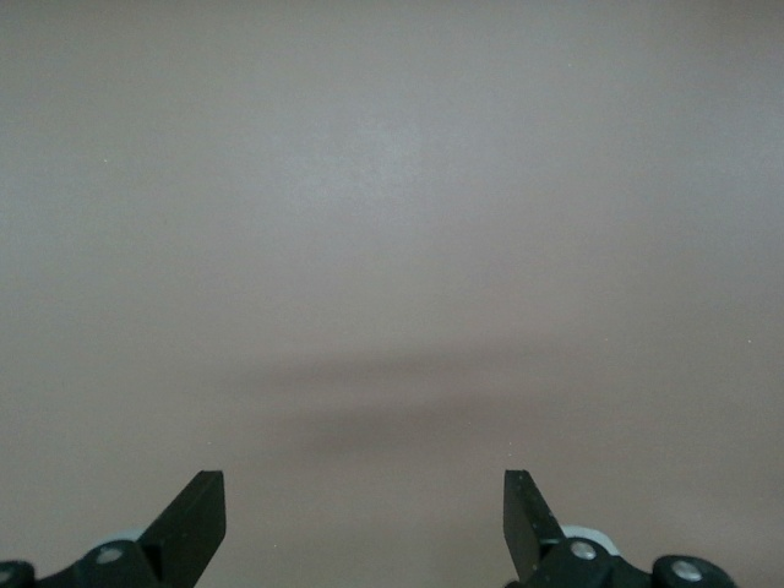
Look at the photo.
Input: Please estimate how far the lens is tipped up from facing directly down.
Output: About 7 deg
